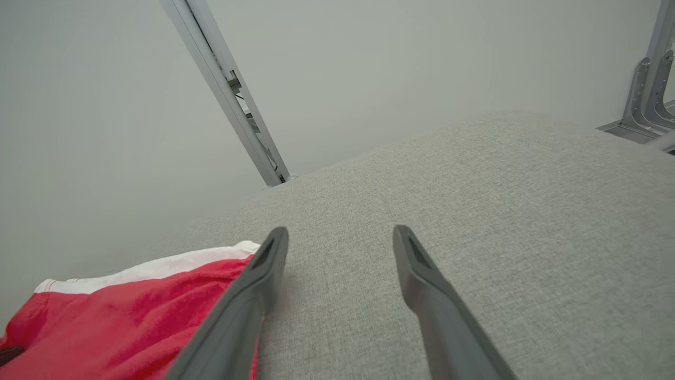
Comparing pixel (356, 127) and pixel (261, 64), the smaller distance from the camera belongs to pixel (261, 64).
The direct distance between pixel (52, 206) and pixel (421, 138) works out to 84.7 centimeters.
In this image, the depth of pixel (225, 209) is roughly 35.3 centimeters.
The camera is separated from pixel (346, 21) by 51.3 centimeters.
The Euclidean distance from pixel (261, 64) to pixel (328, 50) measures 14.1 centimeters.
